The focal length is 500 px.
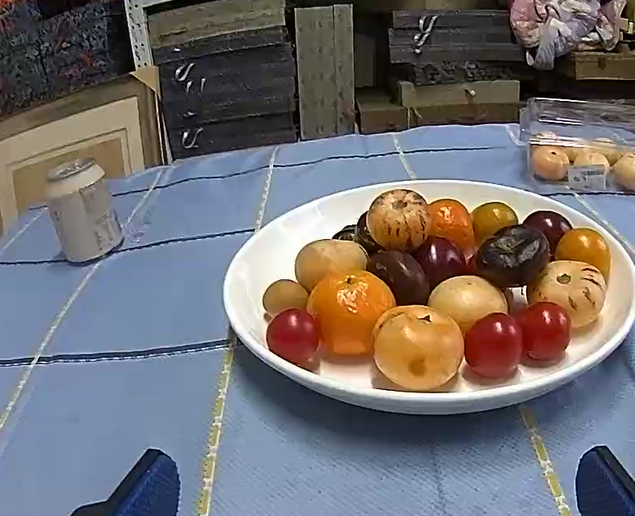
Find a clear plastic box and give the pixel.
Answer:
(599, 151)

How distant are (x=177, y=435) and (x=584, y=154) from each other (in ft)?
1.539

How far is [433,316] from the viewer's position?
234 millimetres

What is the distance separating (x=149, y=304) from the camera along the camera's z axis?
365 mm

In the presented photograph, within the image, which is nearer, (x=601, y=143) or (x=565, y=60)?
(x=601, y=143)

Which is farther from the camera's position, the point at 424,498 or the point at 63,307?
the point at 63,307

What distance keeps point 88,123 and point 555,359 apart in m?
1.354

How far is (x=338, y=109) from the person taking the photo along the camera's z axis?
139.5 centimetres

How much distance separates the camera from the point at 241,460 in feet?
0.735

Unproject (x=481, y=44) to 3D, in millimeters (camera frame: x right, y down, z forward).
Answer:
(442, -614, 1258)

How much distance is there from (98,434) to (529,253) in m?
0.262

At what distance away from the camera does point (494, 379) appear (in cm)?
23.3

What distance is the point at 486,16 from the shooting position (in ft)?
4.027

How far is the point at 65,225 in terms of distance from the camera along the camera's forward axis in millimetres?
426

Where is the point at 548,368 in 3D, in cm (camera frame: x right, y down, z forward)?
(11.9, 5.6, 23.2)

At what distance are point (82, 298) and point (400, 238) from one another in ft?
0.897

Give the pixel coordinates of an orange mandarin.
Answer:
(351, 310)

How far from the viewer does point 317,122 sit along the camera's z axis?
141.1 cm

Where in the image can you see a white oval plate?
[616,320]

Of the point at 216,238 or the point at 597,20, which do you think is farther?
the point at 597,20
